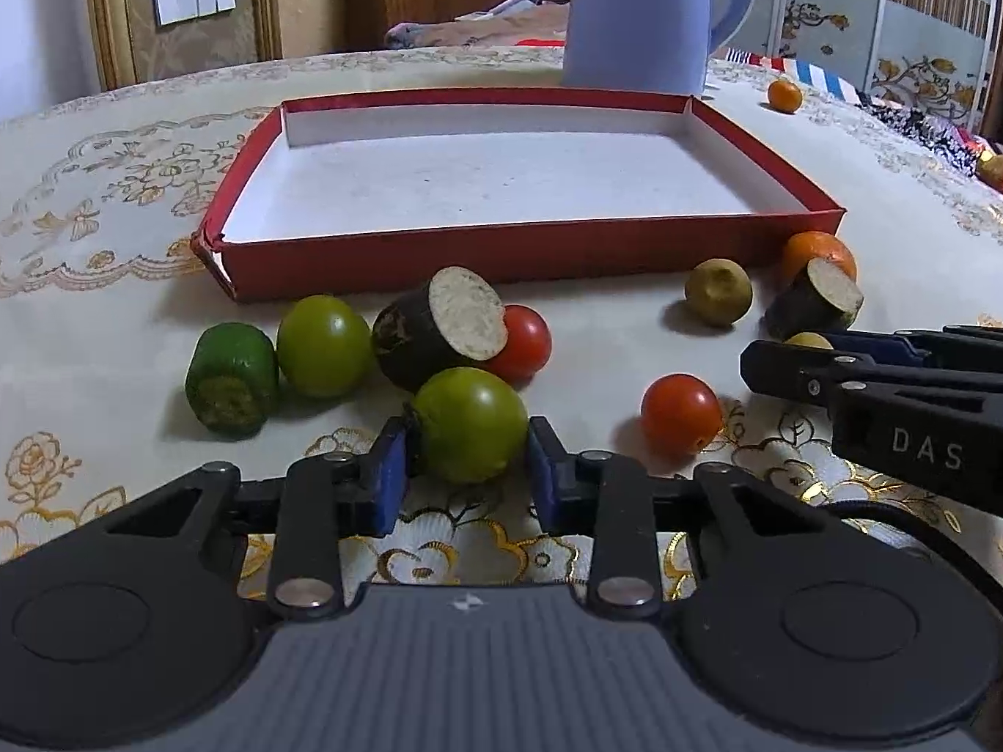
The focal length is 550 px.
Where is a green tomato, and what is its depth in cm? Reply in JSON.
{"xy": [470, 424], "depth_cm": 13.8}
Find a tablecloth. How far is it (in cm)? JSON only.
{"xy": [69, 252], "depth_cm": 26.1}
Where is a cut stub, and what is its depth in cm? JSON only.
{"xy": [468, 323], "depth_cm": 17.2}
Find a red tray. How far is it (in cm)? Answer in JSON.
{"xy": [509, 252], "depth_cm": 22.7}
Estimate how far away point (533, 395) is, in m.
0.190
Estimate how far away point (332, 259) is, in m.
0.211
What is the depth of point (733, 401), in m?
0.187
